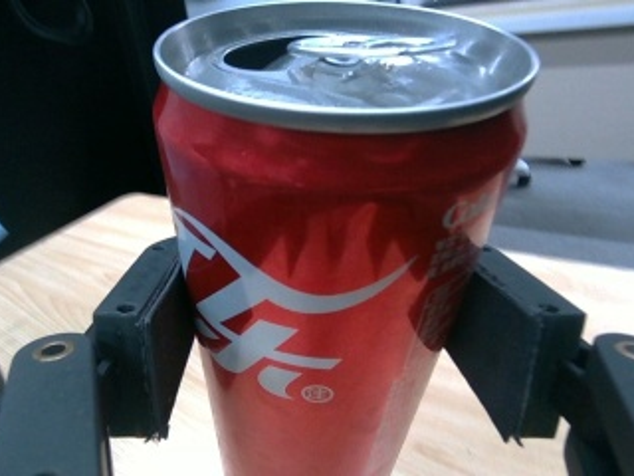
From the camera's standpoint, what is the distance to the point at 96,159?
4.798ft

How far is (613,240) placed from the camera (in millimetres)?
1423

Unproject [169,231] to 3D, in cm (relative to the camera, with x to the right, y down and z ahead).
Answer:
(-19.1, -0.9, 54.0)

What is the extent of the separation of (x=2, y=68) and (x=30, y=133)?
0.194 meters

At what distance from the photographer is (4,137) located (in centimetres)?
119.2

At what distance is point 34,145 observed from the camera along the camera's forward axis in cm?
127.0

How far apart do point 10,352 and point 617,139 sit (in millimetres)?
1430

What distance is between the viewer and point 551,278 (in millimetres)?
393

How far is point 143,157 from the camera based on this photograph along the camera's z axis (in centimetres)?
164.9

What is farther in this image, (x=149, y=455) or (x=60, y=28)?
(x=60, y=28)

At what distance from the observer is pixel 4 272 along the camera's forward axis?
0.484 m

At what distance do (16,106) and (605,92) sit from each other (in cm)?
165.6

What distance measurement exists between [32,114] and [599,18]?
62.73 inches

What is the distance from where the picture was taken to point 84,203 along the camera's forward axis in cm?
144.1

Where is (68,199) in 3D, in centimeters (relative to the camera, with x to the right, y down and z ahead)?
(-84.2, -13.1, 138.3)

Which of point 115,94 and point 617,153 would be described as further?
point 115,94

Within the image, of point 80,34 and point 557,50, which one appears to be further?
point 80,34
